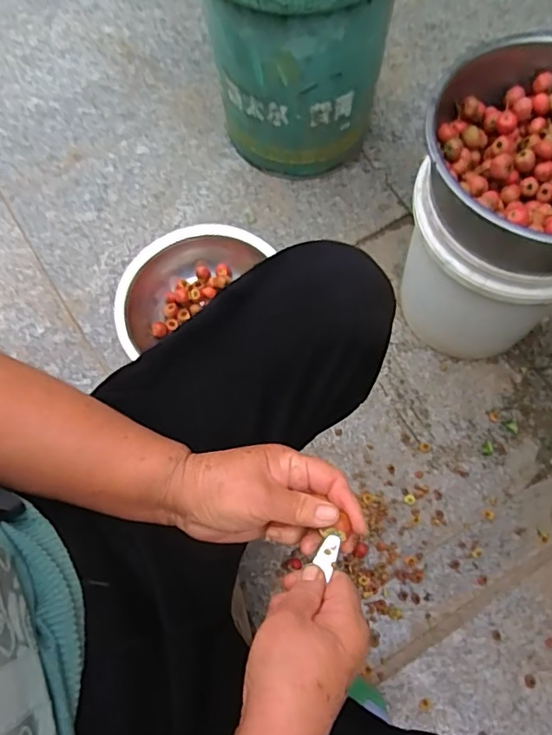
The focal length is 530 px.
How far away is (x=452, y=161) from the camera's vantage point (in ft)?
2.193

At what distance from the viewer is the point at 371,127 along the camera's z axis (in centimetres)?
109.1

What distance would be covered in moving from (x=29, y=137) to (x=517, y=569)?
3.812 ft

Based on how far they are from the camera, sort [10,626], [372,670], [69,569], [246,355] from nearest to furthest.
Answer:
1. [10,626]
2. [69,569]
3. [246,355]
4. [372,670]

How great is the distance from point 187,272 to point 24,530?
0.640m

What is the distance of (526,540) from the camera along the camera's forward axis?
747 millimetres

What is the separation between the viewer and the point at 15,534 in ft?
1.083

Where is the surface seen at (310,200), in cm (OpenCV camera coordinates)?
(6.9, -28.7, 103.8)

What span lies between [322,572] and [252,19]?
737mm

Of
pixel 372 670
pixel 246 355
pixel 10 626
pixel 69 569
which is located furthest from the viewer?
pixel 372 670

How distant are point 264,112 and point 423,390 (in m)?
0.514

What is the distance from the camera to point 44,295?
0.972 m

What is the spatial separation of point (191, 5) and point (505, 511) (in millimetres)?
1152

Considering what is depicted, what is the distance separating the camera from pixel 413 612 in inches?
28.05

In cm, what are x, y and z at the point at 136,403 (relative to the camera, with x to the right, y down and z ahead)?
(-11.0, 3.5, 43.0)

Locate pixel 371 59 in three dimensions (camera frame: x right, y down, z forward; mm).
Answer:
(147, -436, 864)

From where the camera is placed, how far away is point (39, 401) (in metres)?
0.357

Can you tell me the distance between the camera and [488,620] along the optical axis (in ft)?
2.308

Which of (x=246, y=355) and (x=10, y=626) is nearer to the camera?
(x=10, y=626)

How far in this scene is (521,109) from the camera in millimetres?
691

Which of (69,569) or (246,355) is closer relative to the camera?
(69,569)

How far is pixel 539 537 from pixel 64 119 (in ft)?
3.730
